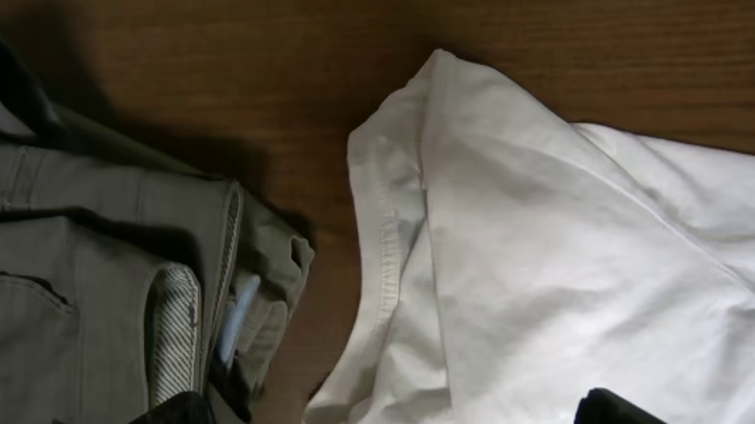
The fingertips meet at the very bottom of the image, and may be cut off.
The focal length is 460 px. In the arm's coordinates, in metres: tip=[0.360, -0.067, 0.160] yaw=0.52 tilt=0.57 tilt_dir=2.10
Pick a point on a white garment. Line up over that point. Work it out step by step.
White garment: pixel (595, 257)
Where the gripper would land: (392, 343)
Gap right in the image ≈ 0.111 m
Gap up in the image ≈ 0.049 m
Image right, in the arm's axes = (cos(yaw), sin(yaw)) = (cos(0.52), sin(0.52)) = (0.868, 0.497)
Image up, in the arm's axes = (-sin(yaw), cos(yaw)) = (-0.497, 0.868)
Move = gap right × image right + gap up × image up = 0.111 × (0.868, 0.497) + 0.049 × (-0.497, 0.868) = (0.072, 0.098) m
Goal = tip + move = (0.360, -0.067) + (0.072, 0.098) = (0.432, 0.031) m
Distance to move = √(0.072² + 0.098²) = 0.122 m
Lined up to begin with (within 0.02 m)? 0.122 ≥ 0.02, so no
